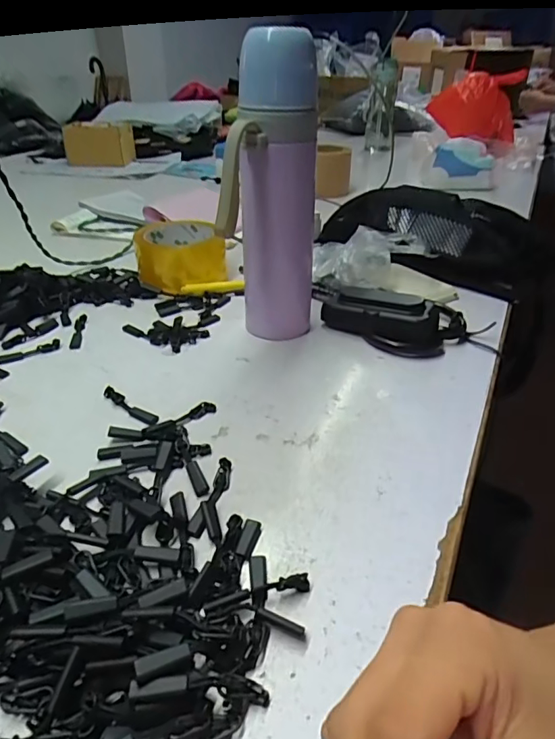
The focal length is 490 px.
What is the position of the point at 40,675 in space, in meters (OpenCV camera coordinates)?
(-0.102, 0.133, 0.213)

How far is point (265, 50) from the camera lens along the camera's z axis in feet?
1.180

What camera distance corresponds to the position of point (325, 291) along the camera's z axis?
0.547 m

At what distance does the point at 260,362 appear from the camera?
0.438 m

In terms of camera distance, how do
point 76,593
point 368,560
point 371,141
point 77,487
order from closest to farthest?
point 76,593, point 368,560, point 77,487, point 371,141

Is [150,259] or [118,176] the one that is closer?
[150,259]

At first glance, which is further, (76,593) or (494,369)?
(494,369)

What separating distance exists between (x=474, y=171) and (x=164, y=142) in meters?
0.709

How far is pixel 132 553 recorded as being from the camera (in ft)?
0.854

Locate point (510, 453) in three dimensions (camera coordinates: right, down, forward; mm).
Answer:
(293, 106, 618)

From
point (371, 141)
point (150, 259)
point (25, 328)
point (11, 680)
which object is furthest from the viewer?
point (371, 141)

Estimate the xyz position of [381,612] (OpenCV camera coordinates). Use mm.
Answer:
(52, 121, 245)

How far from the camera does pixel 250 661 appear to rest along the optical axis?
0.221 m

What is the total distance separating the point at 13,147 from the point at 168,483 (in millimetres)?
2226

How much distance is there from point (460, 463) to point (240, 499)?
15.1cm

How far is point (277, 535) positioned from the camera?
0.284 metres

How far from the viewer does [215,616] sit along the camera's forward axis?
234 millimetres

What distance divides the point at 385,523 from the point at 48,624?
0.184 m

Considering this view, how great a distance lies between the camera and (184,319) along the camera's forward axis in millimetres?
496

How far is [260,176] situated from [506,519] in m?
0.498

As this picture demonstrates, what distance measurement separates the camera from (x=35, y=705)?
0.204m

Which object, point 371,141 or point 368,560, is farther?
point 371,141

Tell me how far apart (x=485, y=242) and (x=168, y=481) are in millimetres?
444
